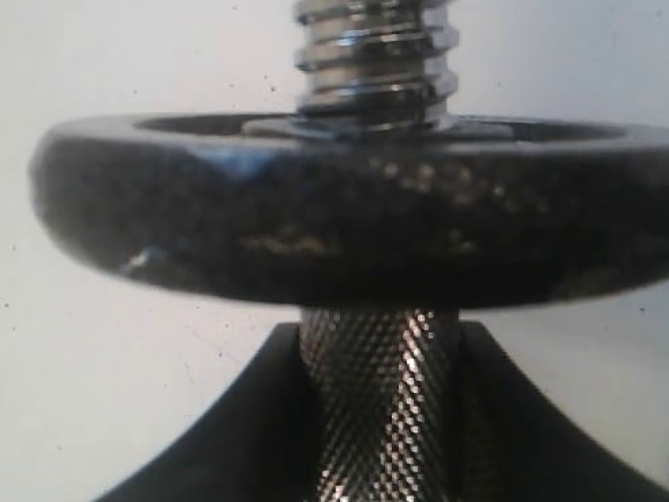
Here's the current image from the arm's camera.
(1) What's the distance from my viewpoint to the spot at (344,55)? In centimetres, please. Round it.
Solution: 9 centimeters.
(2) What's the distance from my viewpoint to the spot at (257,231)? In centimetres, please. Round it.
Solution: 6 centimeters.
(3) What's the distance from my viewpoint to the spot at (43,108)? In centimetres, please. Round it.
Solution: 24 centimeters.
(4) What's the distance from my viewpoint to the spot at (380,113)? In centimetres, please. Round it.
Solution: 9 centimeters.
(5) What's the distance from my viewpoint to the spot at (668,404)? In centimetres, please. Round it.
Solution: 16 centimeters.
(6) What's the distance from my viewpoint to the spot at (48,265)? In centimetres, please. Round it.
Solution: 24 centimeters.
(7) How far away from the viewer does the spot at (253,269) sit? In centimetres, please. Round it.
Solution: 6 centimeters.
